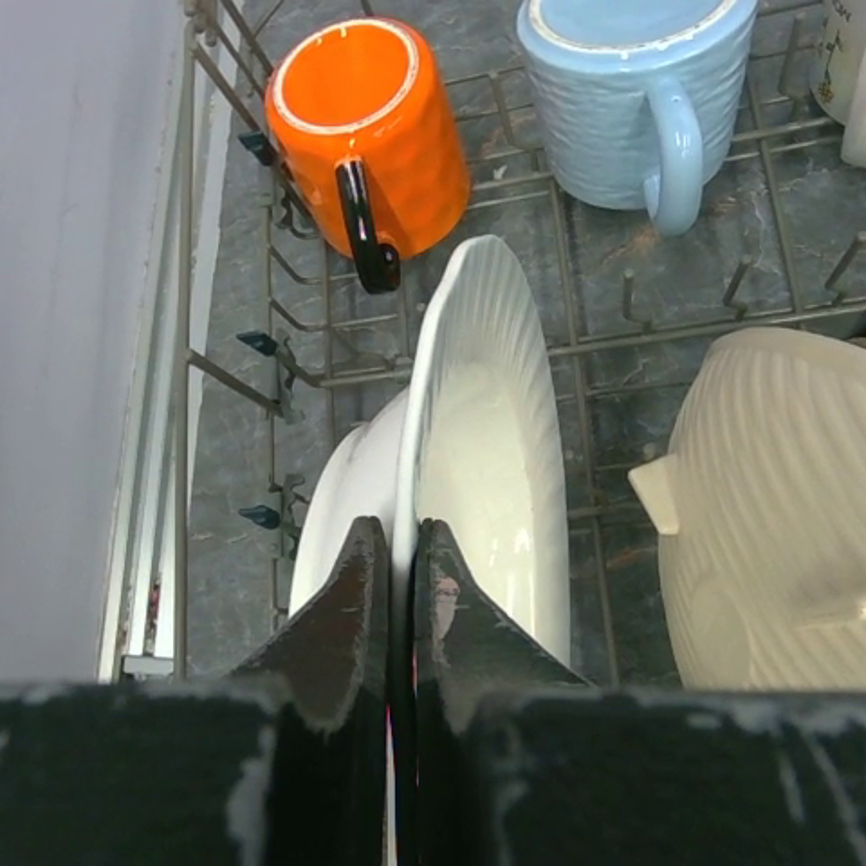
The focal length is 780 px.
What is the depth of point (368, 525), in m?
0.133
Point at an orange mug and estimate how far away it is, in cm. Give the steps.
Position in the image: (358, 109)
Edges: (296, 185), (452, 118)
Size in the image = √((452 - 296)² + (185 - 118)²) = 170 px
Actual size ≈ 8.0 cm
Distance = focal length × actual size / size in the image = 780 × 8.0 / 170 = 36.7 cm
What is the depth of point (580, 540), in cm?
40.6
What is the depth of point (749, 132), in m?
0.433
